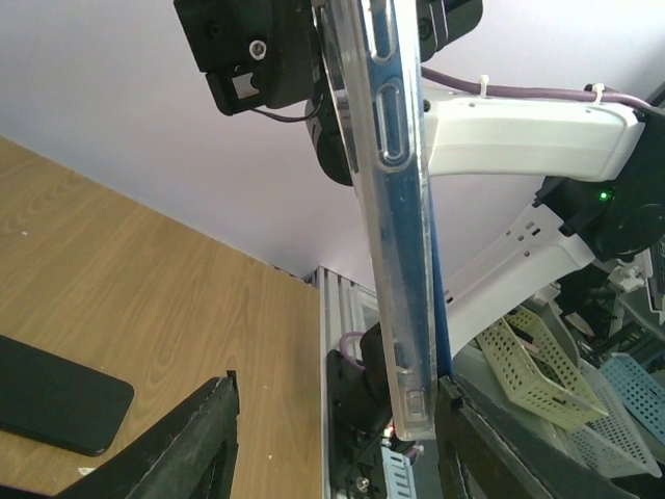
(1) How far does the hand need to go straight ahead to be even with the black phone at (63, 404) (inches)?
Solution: 7.1 in.
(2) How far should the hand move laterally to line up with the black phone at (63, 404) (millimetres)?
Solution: Left by 225 mm.
